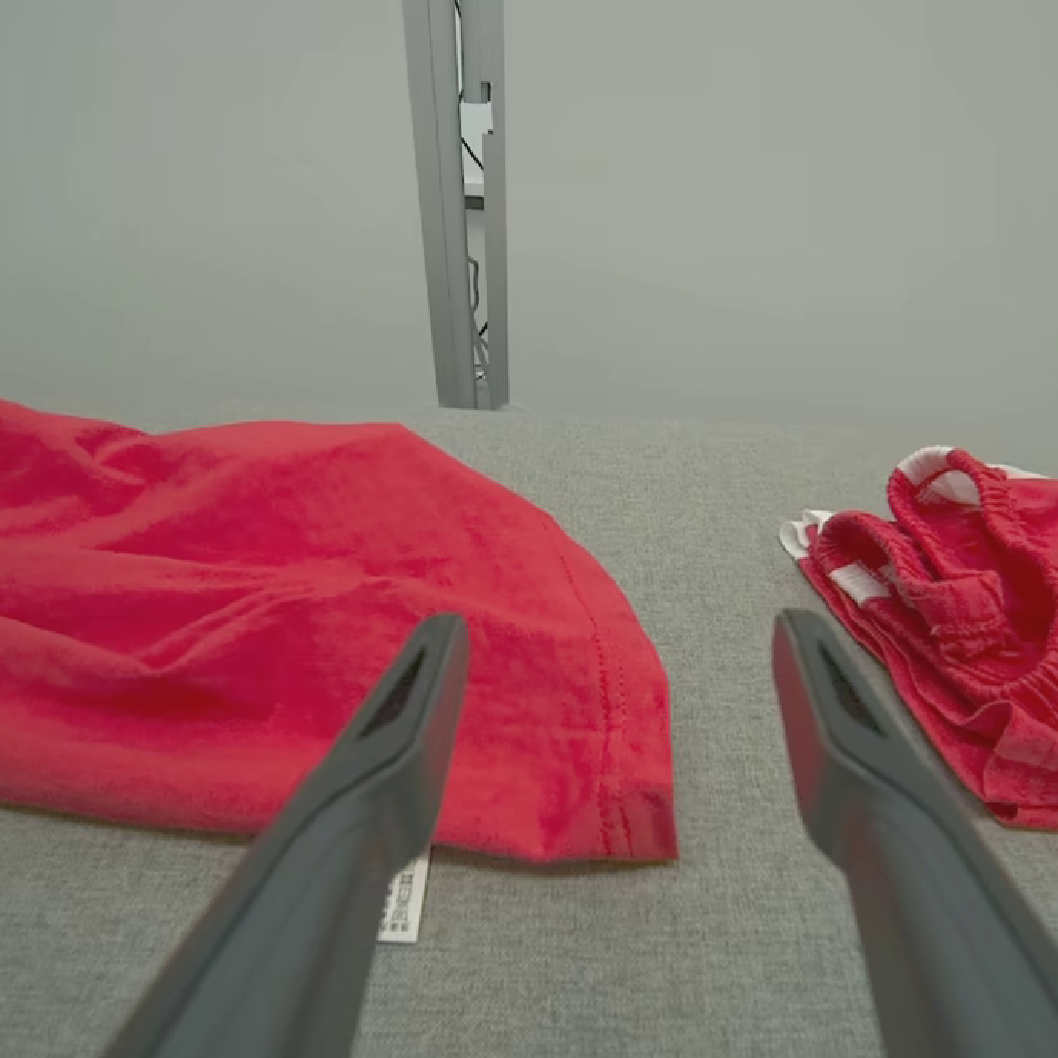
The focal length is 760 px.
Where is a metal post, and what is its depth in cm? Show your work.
Position in the image: (455, 183)
Opposite edges: (416, 182), (504, 179)
Size in the image = √((504 - 416)² + (182 - 179)²) = 88 px
Physical size ≈ 7.1 cm
Depth = focal length × physical size / size in the image = 760 × 7.1 / 88 = 61.3 cm
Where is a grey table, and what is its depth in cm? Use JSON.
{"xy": [704, 951], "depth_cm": 16.8}
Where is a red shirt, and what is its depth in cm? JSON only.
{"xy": [135, 596], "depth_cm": 22.4}
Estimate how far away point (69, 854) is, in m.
0.174
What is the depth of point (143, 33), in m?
0.553
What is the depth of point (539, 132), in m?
0.602
